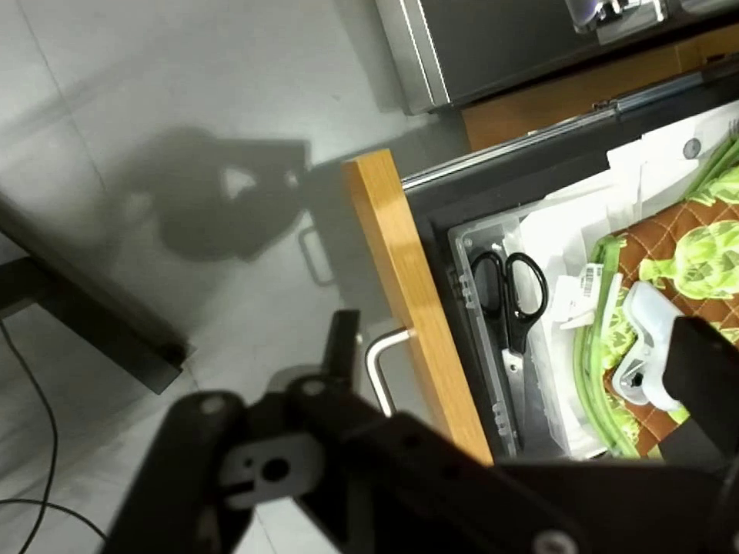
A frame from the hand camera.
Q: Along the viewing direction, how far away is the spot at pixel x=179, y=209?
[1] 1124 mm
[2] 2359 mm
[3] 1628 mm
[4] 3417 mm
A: [1] 1124 mm
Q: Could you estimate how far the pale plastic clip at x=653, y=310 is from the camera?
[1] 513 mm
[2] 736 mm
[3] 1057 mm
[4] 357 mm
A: [4] 357 mm
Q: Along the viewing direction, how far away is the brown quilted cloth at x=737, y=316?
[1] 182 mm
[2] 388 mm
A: [2] 388 mm
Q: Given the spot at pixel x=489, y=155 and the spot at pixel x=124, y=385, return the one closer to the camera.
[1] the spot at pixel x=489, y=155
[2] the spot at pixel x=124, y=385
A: [1] the spot at pixel x=489, y=155
